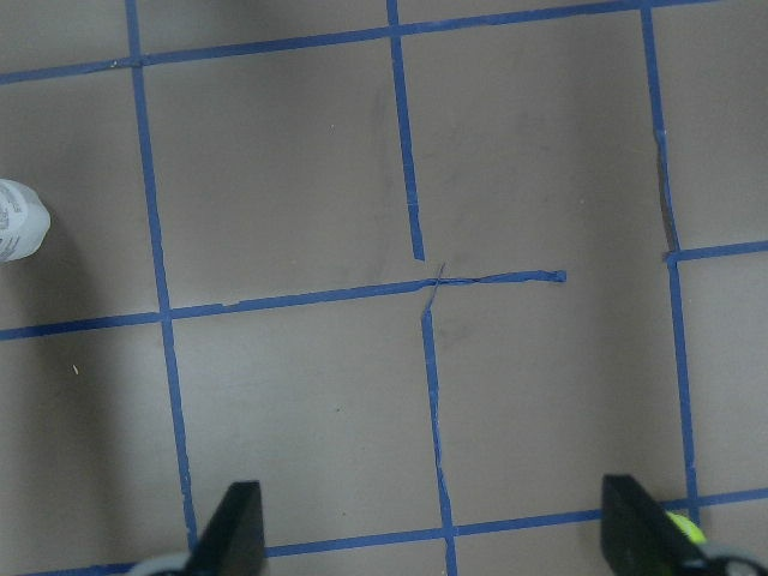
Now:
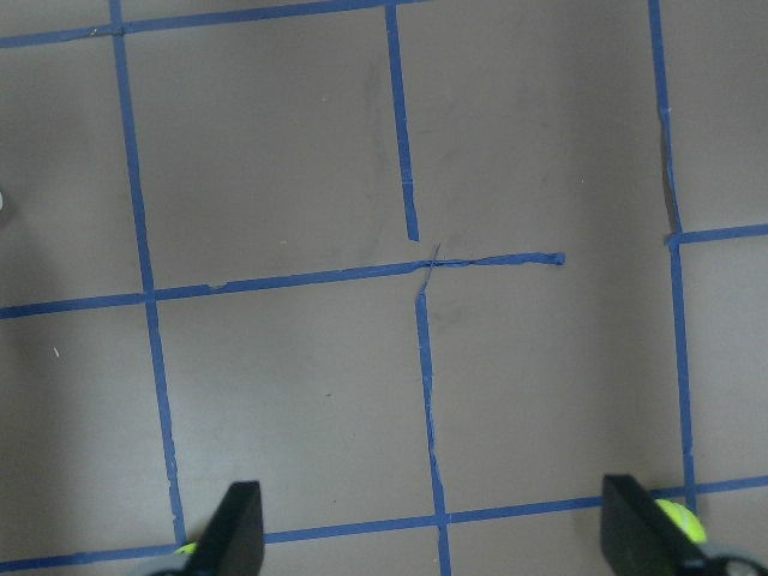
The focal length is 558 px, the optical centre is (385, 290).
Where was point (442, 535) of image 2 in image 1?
[449, 548]
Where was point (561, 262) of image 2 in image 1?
[562, 279]
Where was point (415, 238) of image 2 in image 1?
[421, 257]
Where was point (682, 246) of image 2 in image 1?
[680, 263]
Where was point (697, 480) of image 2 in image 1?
[700, 492]
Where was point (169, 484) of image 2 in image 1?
[184, 498]
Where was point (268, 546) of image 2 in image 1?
[276, 558]
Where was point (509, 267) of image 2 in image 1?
[512, 284]
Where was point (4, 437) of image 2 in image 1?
[25, 452]
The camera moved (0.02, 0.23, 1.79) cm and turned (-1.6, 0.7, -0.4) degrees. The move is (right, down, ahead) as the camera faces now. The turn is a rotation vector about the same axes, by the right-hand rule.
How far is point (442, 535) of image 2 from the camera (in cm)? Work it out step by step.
Same point in image 1: (449, 548)
Lens distortion: small
With the camera's turn undone = (449, 548) rotated by (1.6, -0.7, 0.4) degrees = (440, 529)
Parallax in y = 529 - 535 = -6 px, too small to triangulate
Depth by eye ≈ 52.1 cm
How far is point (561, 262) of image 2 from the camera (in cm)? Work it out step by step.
Same point in image 1: (562, 279)
Lens distortion: small
With the camera's turn undone = (562, 279) rotated by (1.6, -0.7, 0.4) degrees = (555, 265)
Parallax in x = 555 - 561 = -6 px, too small to triangulate
Depth by eye ≈ 50.8 cm
